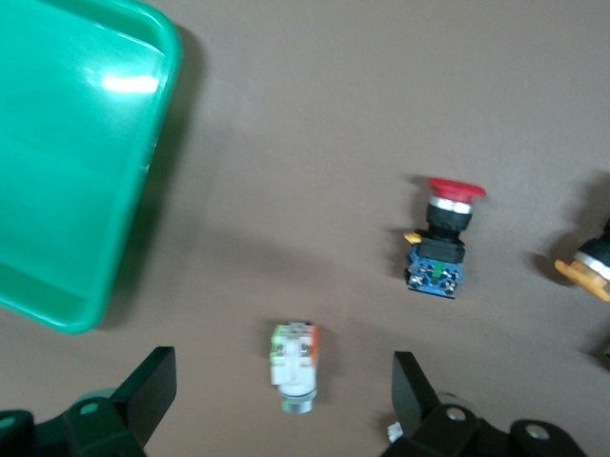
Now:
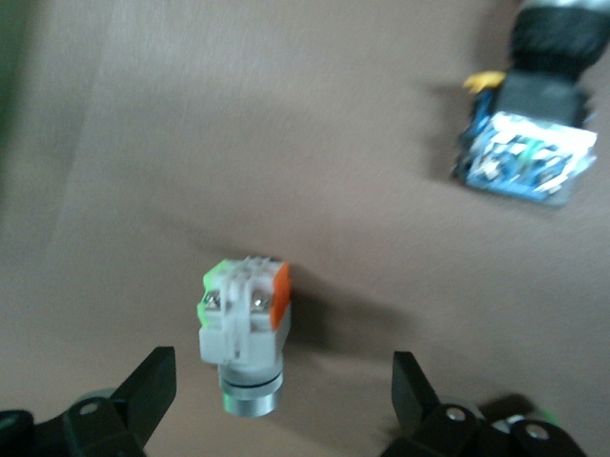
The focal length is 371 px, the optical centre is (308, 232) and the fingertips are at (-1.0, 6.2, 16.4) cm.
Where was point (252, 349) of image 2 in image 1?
[301, 376]
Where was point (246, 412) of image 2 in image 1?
[295, 411]
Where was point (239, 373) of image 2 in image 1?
[293, 389]
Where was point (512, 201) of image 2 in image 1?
[431, 295]
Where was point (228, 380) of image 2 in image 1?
[285, 393]
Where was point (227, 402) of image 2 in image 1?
[284, 405]
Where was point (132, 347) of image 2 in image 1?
[220, 376]
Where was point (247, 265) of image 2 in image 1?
[294, 328]
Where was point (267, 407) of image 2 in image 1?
[307, 407]
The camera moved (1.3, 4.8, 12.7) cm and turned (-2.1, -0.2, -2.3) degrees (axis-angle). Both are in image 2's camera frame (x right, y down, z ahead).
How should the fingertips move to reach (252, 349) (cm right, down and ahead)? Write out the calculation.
Match in image 1: (301, 376)
Lens distortion: small
Corrected for the turn = (301, 376) rotated by (2.1, 0.2, 2.3) degrees = (297, 360)
Disparity in x = 297 - 252 = 45 px
Pixels from centre = 297 - 308 = -11 px
Depth = (focal length · move right - pixels from centre · move ahead) / disparity = (371 · 1.3 - (-11) · 12.7) / 45 = (482.3 - (-139.7)) / 45 = 622 / 45 = 13.8 cm
Right of the camera = (x - centre x) · depth / focal length = (252 - 308) · 13.8 / 371 = -2.1 cm
Down from the camera = (y - centre y) · depth / focal length = (349 - 232) · 13.8 / 371 = 4.4 cm
Offset = (right, down, depth) - fingertips = (-2.1, 4.4, 13.8) - (-1.0, 6.2, 16.4) = (-1.1, -1.8, -2.6) cm
Would the fingertips close on that exact spot? no
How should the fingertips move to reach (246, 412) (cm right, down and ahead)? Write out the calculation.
Match in image 1: (295, 411)
Lens distortion: small
Corrected for the turn = (295, 411) rotated by (2.1, 0.2, 2.3) degrees = (290, 394)
Disparity in x = 290 - 246 = 44 px
Pixels from centre = 290 - 308 = -18 px
Depth = (focal length · move right - pixels from centre · move ahead) / disparity = (371 · 1.3 - (-18) · 12.7) / 44 = (482.3 - (-228.6)) / 44 = 710.9 / 44 = 16.2 cm
Right of the camera = (x - centre x) · depth / focal length = (246 - 308) · 16.2 / 371 = -2.7 cm
Down from the camera = (y - centre y) · depth / focal length = (412 - 232) · 16.2 / 371 = 7.9 cm
Offset = (right, down, depth) - fingertips = (-2.7, 7.9, 16.2) - (-1.0, 6.2, 16.4) = (-1.7, 1.7, -0.2) cm
Would the fingertips close on that exact spot? maybe
